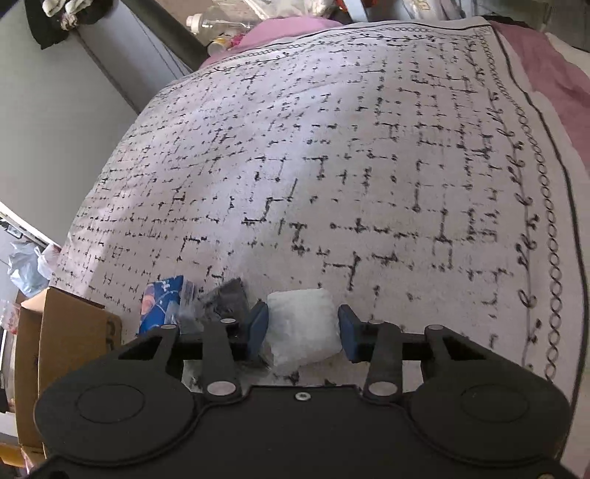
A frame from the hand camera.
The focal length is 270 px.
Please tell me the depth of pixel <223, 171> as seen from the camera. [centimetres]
26.9
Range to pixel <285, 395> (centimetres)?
5.5
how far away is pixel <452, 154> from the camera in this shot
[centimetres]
18.8
